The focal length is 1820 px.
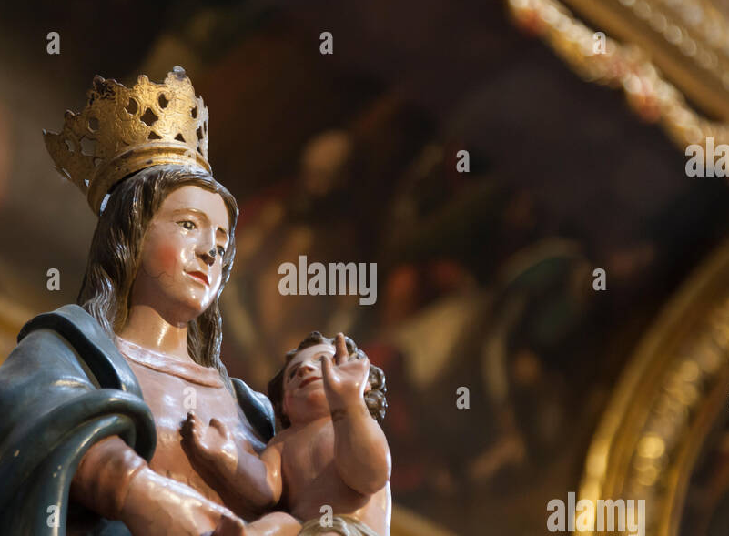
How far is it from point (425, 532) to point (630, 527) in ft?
5.25

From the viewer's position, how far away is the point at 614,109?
398 inches

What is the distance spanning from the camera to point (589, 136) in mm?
10250

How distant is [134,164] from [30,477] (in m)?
0.82

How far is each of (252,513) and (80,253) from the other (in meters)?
6.02

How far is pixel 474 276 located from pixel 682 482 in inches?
83.3

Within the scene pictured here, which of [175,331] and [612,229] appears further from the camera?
[612,229]

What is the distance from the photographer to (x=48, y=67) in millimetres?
8465

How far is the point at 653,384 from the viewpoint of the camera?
1129 cm

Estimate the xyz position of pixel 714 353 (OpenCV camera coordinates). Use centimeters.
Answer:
(218, 53, 1132)

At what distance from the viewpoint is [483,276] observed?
34.9 feet

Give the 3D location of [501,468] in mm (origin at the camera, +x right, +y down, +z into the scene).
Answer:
(841, 1224, 11097)

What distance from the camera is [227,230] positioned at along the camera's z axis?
3.31 m

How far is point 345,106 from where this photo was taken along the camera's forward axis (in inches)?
377

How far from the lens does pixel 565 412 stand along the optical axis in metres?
11.3

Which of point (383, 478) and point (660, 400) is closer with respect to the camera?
point (383, 478)

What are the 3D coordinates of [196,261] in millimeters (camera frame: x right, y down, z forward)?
(-300, -11, 3235)

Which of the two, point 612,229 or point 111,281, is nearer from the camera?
point 111,281

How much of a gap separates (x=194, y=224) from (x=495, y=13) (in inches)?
247

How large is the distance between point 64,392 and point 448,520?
8.25 metres

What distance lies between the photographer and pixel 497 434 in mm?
11102
